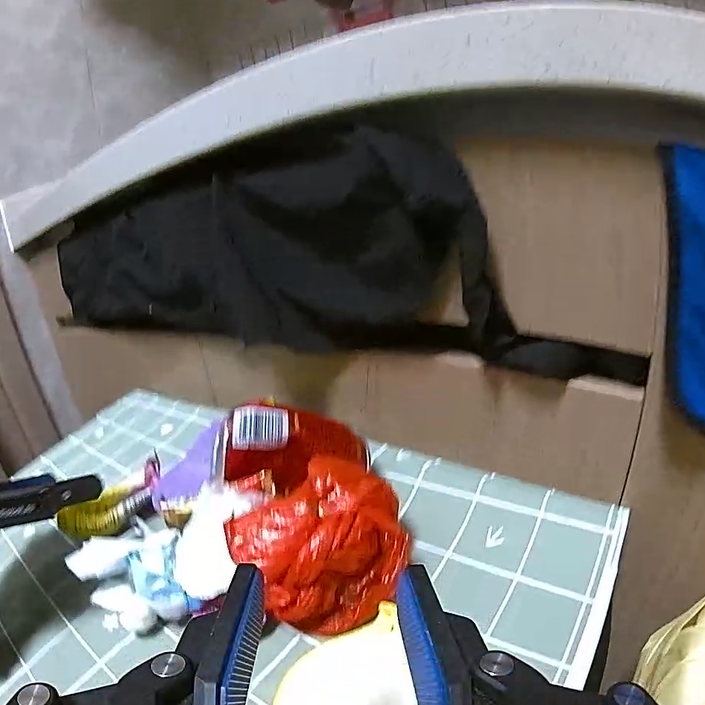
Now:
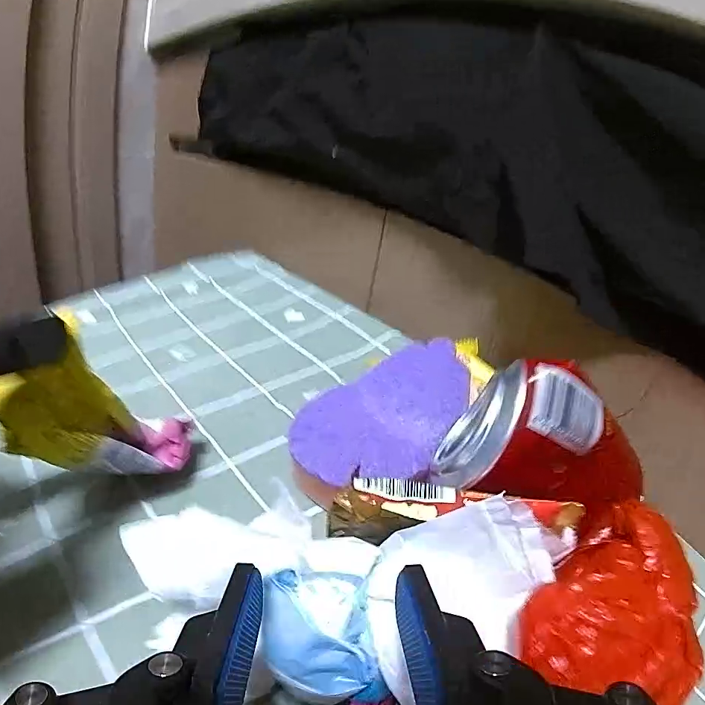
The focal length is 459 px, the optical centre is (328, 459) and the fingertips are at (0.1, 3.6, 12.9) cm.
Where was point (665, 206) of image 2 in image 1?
[320, 255]
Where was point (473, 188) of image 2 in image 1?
[221, 303]
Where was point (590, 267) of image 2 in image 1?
[297, 322]
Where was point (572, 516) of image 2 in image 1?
[268, 479]
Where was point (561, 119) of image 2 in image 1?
[242, 236]
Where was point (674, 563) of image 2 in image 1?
[348, 484]
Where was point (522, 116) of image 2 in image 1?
[220, 247]
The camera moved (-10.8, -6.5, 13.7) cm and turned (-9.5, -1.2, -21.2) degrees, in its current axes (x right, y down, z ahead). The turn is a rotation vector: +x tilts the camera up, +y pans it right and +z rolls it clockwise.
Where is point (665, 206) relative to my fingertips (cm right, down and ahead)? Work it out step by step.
In image 1: (320, 255)
Lens distortion: too large to triangulate
Estimated depth ≈ 16.1 cm
Right of the camera ≈ 17.4 cm
Down from the camera ≈ -13.0 cm
Offset = (right, down, depth) - fingertips = (17.4, -13.0, 16.1) - (0.1, 3.6, 12.9) = (17.3, -16.6, 3.2) cm
Would closing now pinch that exact spot? no
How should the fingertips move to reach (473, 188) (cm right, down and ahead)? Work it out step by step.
In image 1: (221, 303)
Lens distortion: too large to triangulate
Estimated depth ≈ 23.7 cm
Right of the camera ≈ 9.0 cm
Down from the camera ≈ -16.7 cm
Offset = (right, down, depth) - fingertips = (9.0, -16.7, 23.7) - (0.1, 3.6, 12.9) = (8.9, -20.3, 10.8) cm
Would closing now pinch that exact spot? no
